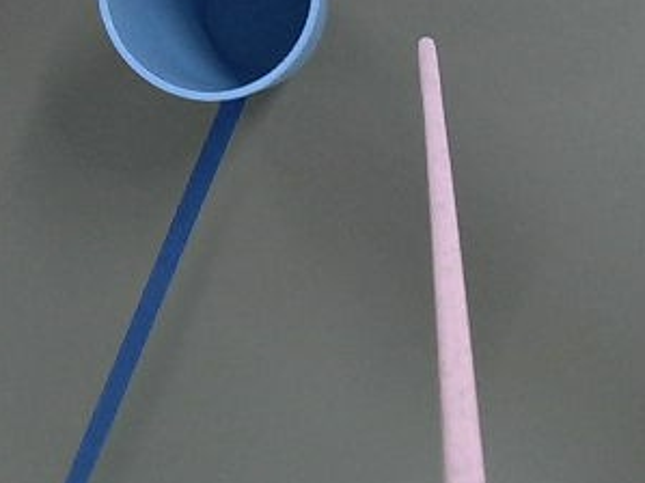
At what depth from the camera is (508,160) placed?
45.0cm

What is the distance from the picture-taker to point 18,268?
0.482m

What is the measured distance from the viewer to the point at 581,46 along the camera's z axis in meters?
0.439

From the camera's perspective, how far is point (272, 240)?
46.7 cm

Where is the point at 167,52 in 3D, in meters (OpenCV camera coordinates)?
(-0.061, -0.075, 0.397)

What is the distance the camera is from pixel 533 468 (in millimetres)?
469

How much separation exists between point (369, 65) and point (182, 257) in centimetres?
12.5

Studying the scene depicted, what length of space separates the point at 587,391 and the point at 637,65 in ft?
0.498

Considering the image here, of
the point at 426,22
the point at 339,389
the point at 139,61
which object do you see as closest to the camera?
the point at 139,61

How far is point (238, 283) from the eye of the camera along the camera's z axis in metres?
0.472

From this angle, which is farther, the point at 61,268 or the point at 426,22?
the point at 61,268

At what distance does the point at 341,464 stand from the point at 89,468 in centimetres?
12.1

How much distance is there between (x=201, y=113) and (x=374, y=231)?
0.097 m

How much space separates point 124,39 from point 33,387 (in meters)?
0.202

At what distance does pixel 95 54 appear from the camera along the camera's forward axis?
463 millimetres

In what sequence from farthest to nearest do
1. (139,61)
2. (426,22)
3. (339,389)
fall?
(339,389), (426,22), (139,61)

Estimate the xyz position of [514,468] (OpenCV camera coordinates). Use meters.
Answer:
(0.090, 0.107, 0.470)

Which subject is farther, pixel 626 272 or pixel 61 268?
pixel 61 268

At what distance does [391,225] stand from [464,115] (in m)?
0.061

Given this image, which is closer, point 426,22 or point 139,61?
point 139,61

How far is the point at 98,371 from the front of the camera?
19.09 inches

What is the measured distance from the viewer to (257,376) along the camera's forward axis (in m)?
0.477

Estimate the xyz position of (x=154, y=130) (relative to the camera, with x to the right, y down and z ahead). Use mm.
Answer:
(-78, -52, 466)
